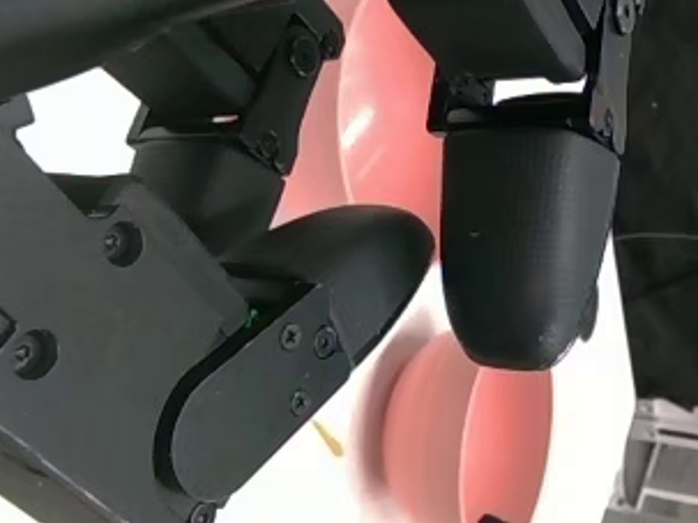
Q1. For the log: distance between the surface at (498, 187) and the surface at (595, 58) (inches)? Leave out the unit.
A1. 1.0

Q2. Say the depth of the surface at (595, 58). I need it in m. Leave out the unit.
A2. 0.133

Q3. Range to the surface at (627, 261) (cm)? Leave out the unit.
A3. 104.5

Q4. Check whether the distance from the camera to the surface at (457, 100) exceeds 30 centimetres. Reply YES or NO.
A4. NO.

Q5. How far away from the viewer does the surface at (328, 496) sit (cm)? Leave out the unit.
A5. 41.9

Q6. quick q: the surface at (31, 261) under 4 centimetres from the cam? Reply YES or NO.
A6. NO.

